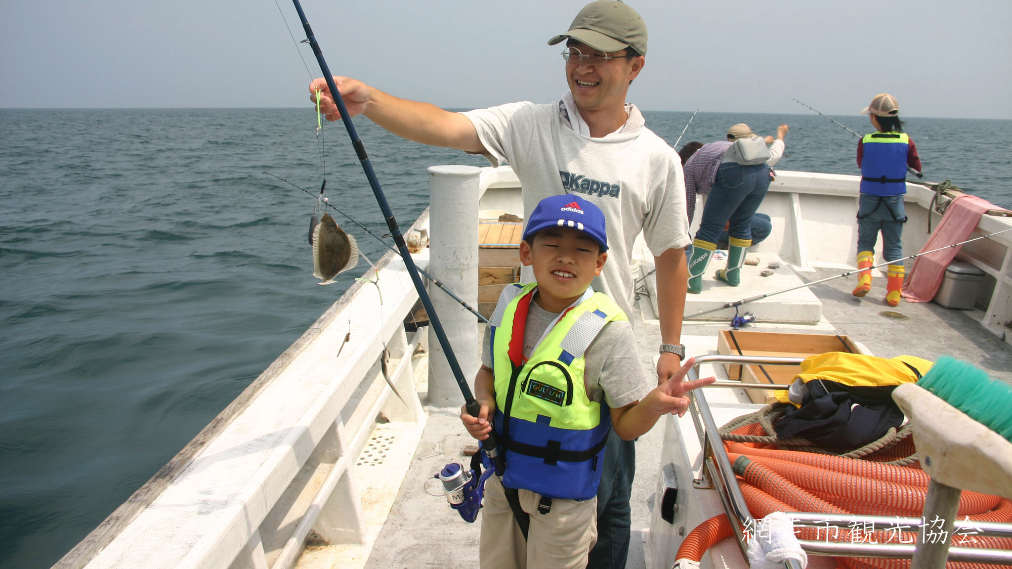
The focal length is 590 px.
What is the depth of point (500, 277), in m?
4.879
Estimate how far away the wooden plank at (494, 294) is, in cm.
486.3
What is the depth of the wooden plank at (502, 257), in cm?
489.5
